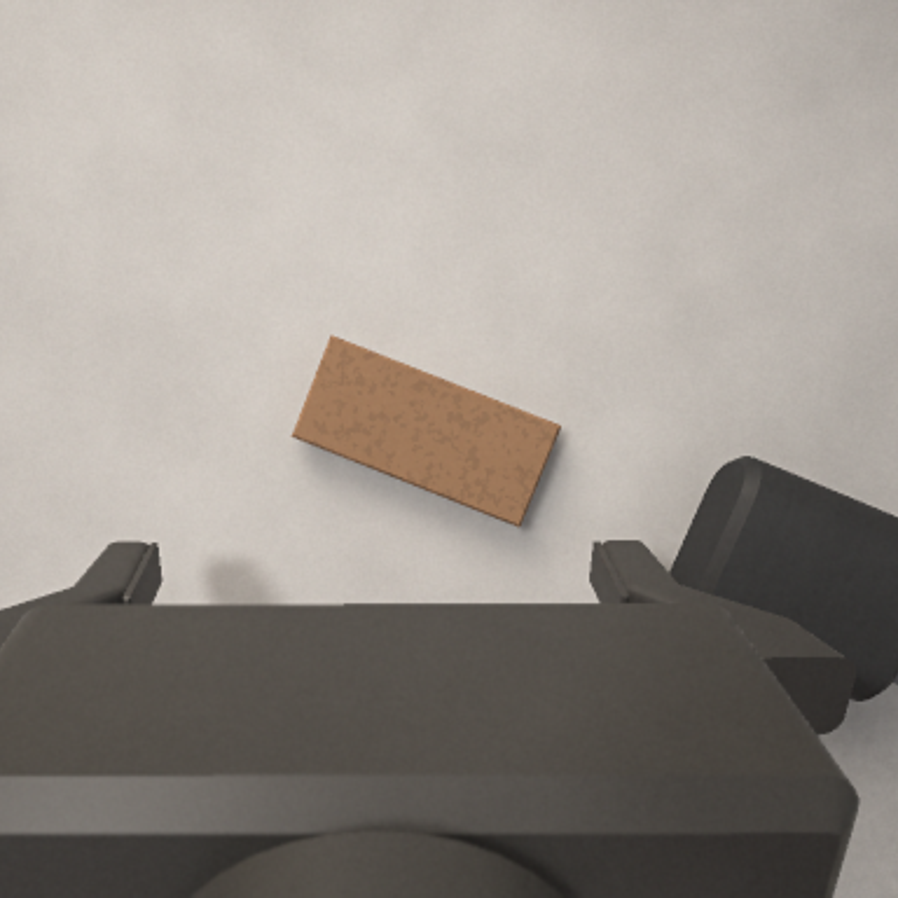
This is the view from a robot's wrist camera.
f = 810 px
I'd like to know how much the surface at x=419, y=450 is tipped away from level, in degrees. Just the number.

0

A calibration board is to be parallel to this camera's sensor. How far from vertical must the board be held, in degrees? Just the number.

86

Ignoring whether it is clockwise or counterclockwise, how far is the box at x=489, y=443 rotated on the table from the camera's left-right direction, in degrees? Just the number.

22

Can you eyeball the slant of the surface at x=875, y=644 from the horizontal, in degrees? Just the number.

0

